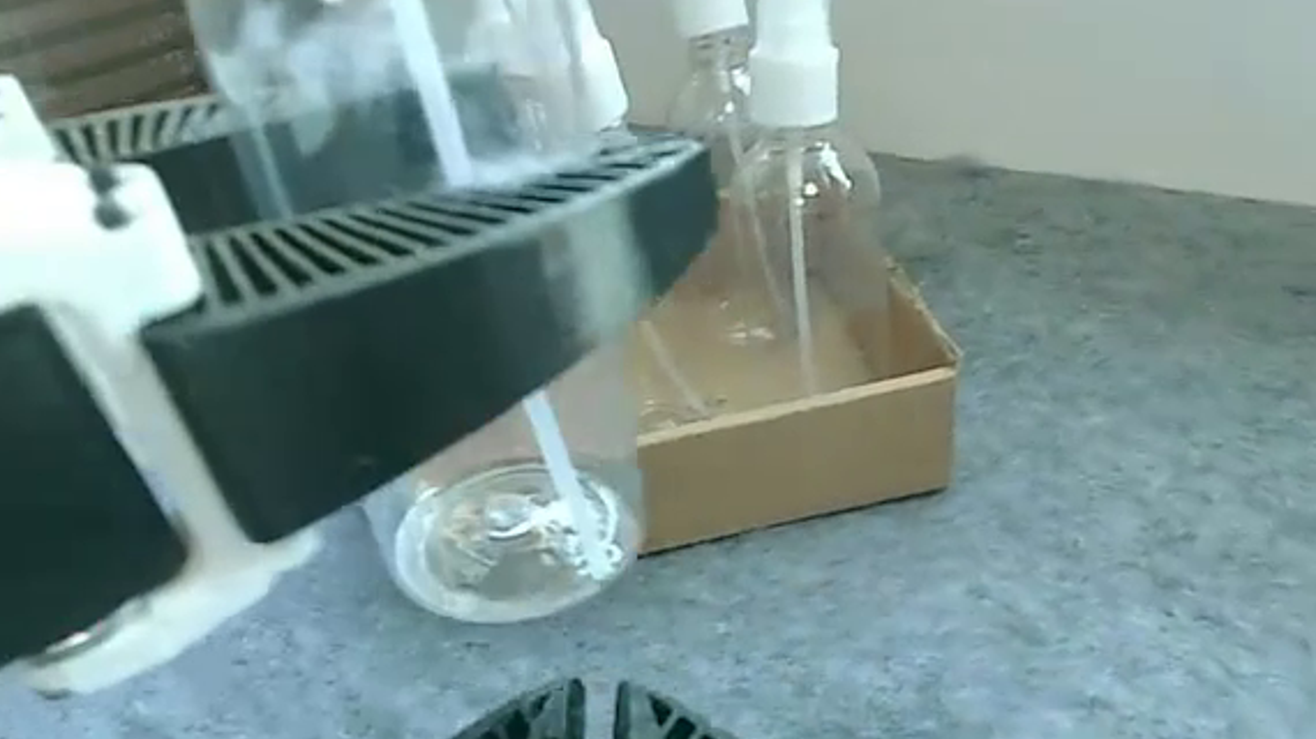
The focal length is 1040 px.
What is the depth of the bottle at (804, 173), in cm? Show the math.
Real span ≈ 3.7 cm
Edge pixels: (737, 173), (876, 173)
Apparent span = 876 - 737 = 139 px
Distance = focal length · real span / apparent span = 1040 · 3.7 / 139 = 27.7 cm
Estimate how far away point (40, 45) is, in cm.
59.5
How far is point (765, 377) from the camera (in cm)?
36.4
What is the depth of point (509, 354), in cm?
10.0
